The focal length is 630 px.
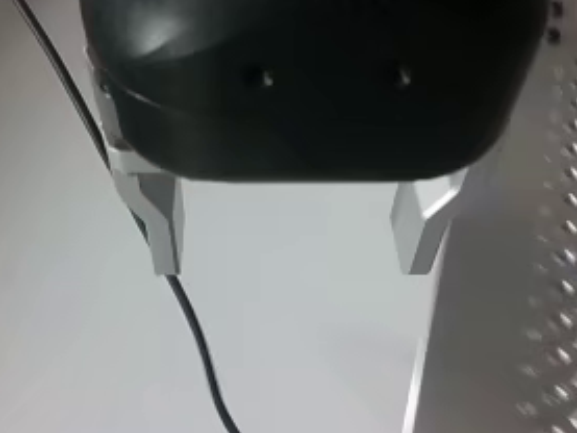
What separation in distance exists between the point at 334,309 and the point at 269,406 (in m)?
0.067

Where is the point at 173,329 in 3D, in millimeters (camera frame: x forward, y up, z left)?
(369, -67, 68)

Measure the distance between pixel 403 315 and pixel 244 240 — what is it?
11.2cm

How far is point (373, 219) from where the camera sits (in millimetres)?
396

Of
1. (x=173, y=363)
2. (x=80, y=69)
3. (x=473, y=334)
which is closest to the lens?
(x=473, y=334)

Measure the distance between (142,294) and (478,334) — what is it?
197 millimetres

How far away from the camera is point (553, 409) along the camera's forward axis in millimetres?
304

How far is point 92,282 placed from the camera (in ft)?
1.316

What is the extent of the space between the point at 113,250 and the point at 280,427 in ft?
0.560

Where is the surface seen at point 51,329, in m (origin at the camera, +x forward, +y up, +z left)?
(0.382, -0.070, 0.147)

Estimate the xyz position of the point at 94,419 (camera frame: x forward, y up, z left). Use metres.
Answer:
(0.339, -0.112, 0.107)

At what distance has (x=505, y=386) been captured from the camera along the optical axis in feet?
1.030

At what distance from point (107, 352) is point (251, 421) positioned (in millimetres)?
101

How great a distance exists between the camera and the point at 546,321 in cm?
33.2

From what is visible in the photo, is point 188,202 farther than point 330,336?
Yes

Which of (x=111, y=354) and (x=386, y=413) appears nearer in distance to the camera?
(x=386, y=413)

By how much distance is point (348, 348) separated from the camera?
1.118 feet

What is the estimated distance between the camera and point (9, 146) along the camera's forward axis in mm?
501

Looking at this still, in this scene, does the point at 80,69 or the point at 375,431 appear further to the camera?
the point at 80,69

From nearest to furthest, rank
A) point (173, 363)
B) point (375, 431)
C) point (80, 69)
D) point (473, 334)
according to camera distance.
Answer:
point (375, 431)
point (473, 334)
point (173, 363)
point (80, 69)

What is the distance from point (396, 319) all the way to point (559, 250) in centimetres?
9.6

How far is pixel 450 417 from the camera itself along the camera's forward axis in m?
0.308

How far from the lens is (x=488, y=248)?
14.34 inches
